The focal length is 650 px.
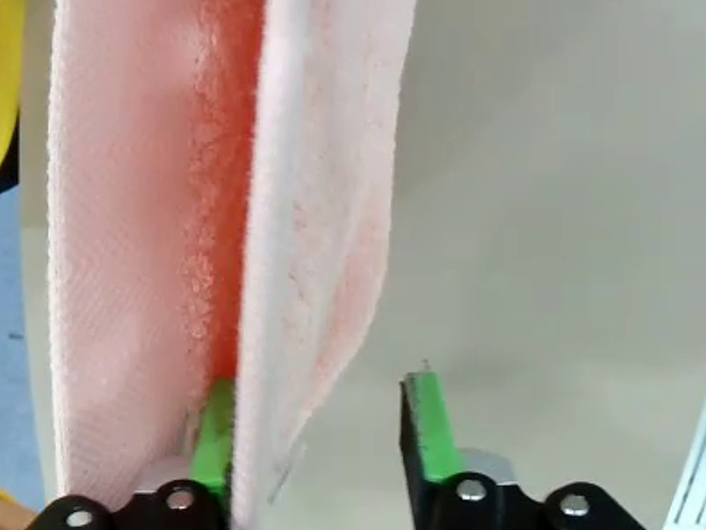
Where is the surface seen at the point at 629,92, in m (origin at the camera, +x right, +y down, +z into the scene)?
(0.202, -0.123, 0.432)

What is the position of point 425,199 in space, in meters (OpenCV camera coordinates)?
(0.053, -0.048, 0.473)

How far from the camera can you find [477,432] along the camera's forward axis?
1.680 ft

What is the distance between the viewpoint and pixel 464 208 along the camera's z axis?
0.470 m

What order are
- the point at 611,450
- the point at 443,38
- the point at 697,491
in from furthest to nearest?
the point at 697,491 > the point at 611,450 > the point at 443,38

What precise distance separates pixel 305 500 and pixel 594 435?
0.254 meters

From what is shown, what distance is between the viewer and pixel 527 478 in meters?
0.517

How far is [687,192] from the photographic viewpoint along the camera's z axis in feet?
1.453

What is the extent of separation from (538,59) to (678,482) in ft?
1.231

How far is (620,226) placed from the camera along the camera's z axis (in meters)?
0.457

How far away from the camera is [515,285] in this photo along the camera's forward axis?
479 mm

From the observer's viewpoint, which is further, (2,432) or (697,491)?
(2,432)

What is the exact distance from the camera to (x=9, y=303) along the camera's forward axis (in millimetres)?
1554

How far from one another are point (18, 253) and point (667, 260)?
4.985ft

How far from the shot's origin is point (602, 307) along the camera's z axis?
47.3 centimetres

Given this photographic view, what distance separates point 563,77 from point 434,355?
0.231m

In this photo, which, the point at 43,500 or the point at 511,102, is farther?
the point at 43,500
